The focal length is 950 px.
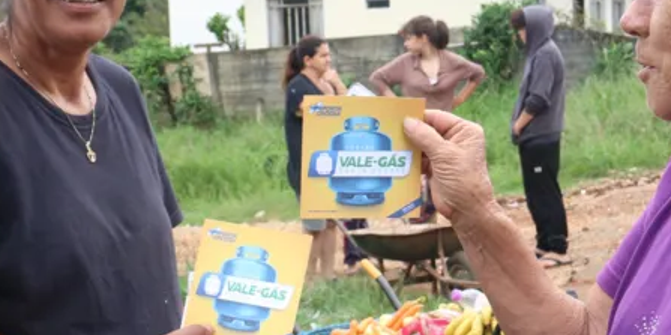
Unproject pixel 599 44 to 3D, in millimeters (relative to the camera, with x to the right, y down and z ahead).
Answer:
(4321, -2013, 15330)

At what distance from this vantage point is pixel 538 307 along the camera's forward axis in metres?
1.84

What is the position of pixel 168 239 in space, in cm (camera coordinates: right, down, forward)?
(-32, 14, 185)

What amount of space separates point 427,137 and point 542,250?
6040 mm

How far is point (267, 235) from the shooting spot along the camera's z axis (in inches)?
68.0

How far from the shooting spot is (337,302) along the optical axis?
6779mm

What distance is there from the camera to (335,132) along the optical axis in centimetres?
185

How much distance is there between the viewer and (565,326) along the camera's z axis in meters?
1.82

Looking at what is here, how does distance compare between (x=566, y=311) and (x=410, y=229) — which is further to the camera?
(x=410, y=229)

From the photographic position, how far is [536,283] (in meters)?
1.85

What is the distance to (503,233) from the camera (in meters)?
1.83

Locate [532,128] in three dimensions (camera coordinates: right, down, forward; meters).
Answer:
(1.54, -0.31, 7.40)

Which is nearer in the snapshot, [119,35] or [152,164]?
[152,164]

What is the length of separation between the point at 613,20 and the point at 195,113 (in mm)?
12201

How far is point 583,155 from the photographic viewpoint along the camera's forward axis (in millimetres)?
12243

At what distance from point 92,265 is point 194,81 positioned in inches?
587

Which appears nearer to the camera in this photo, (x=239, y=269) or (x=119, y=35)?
(x=239, y=269)

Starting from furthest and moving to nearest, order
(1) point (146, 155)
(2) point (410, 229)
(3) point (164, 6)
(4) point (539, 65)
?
1. (3) point (164, 6)
2. (4) point (539, 65)
3. (2) point (410, 229)
4. (1) point (146, 155)

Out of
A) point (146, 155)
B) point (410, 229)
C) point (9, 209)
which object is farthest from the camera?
point (410, 229)

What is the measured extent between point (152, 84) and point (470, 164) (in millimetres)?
14772

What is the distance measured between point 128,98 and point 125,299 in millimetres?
477

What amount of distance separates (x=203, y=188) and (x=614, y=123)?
571cm

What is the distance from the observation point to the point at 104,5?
5.74 ft
